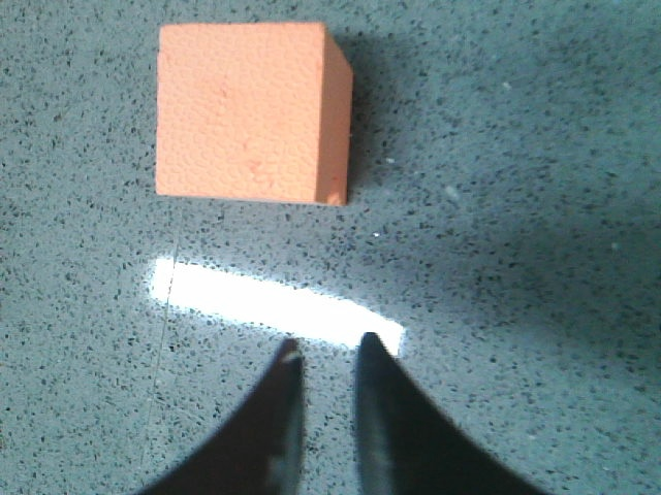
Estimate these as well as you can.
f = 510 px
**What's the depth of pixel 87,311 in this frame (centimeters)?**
25.9 centimeters from the camera.

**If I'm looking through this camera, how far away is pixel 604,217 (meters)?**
Approximately 0.210 meters.

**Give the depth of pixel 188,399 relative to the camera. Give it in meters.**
0.250 meters.

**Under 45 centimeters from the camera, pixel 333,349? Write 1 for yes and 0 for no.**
1

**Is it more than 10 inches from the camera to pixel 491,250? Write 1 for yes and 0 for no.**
0

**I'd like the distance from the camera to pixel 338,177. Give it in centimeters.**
About 20.8 centimeters from the camera.

